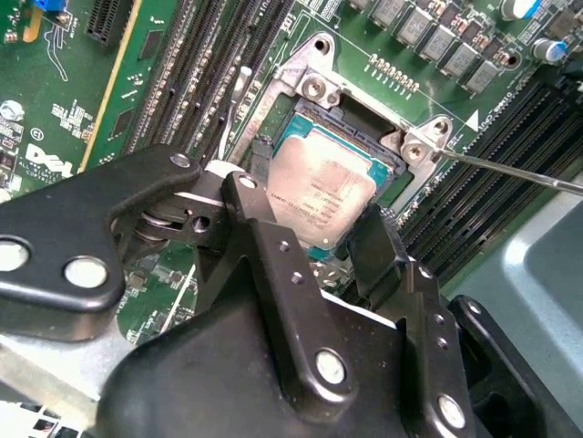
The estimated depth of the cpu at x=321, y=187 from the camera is 14.1 centimetres.
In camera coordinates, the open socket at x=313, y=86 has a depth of 13.1 centimetres.
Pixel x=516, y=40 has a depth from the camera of 12.6 centimetres.
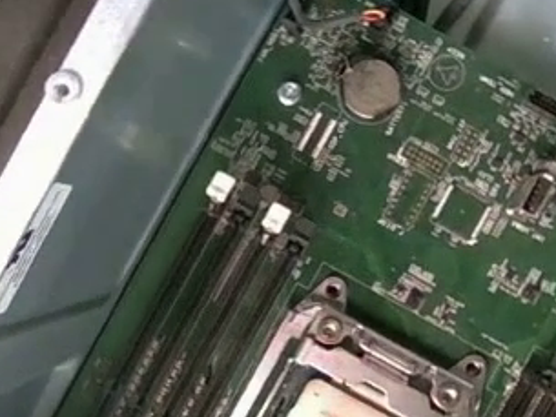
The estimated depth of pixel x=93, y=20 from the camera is 10.2 centimetres.
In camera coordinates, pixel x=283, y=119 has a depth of 25.3 centimetres.
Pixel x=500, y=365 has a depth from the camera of 24.8 centimetres.
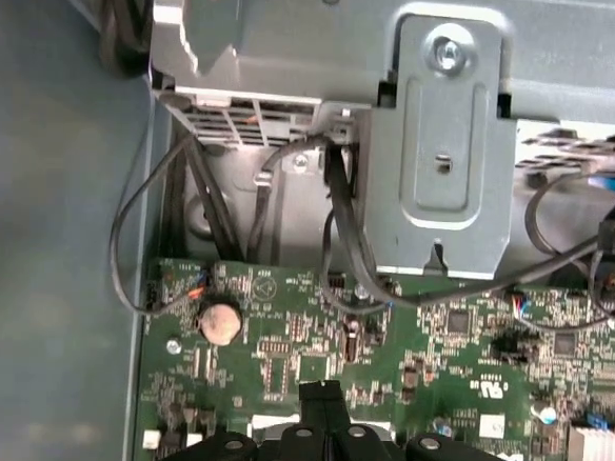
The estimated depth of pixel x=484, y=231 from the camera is 13.7 centimetres.
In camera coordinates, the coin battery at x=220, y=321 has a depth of 20.8 centimetres.
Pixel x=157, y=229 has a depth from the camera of 22.1 centimetres.
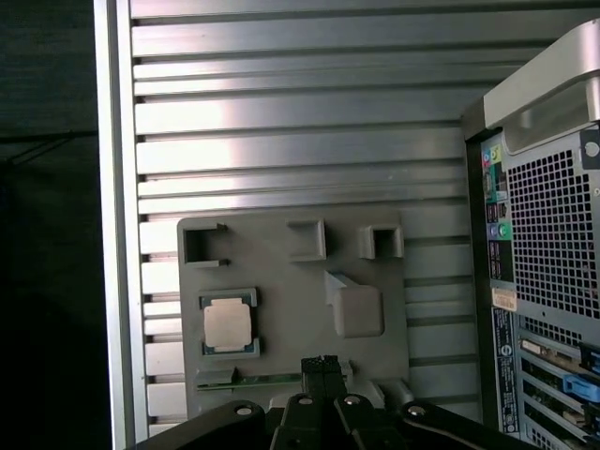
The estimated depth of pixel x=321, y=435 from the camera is 9.0 centimetres.
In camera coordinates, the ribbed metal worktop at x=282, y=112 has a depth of 37.5 centimetres.
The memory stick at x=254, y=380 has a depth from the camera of 34.9 centimetres.
